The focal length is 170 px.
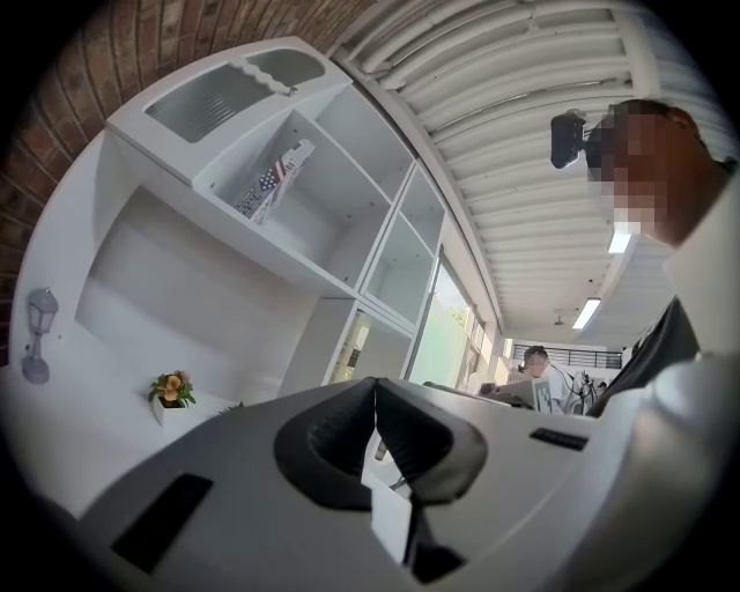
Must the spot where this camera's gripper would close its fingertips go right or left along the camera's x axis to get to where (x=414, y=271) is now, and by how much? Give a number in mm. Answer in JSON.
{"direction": "right", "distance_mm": 172}

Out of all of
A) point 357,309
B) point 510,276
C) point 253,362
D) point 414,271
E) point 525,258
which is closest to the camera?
point 357,309

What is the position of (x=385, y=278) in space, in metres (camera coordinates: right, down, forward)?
(0.066, -0.077, 0.809)

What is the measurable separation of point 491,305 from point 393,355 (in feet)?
11.304

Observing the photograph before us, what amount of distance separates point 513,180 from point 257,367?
2245mm

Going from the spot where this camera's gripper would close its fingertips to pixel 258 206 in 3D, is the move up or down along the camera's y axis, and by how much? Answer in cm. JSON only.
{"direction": "up", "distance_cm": 21.8}

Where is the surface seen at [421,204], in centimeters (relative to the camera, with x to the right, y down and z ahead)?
(24.6, -44.7, 78.6)

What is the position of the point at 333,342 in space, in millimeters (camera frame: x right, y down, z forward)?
(-90, 115, 399)

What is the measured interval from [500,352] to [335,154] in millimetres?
5388

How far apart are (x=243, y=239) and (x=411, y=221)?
2.544 ft

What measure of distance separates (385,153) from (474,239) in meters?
1.744

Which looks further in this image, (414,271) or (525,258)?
(525,258)

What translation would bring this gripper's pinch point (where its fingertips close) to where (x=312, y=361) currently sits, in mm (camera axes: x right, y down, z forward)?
(-160, 120, 313)

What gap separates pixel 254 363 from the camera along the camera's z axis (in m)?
0.516

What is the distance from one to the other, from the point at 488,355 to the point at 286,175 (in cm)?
463.6

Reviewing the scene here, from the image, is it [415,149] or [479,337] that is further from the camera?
[479,337]

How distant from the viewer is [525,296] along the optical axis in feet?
8.542

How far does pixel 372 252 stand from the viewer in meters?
0.457

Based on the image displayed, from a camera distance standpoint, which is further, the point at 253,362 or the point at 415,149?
the point at 415,149

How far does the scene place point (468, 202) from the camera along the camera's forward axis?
1.636 m

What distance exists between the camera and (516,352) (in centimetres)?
403.2

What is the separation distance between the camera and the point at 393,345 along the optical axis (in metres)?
0.602

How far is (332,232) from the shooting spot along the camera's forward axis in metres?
0.640

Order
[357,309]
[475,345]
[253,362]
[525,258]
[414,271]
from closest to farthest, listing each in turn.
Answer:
[357,309] → [253,362] → [414,271] → [525,258] → [475,345]

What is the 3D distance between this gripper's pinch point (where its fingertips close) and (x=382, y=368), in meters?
0.522

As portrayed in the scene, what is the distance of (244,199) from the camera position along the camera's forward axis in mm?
255

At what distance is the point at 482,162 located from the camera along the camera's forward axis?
3.878 feet
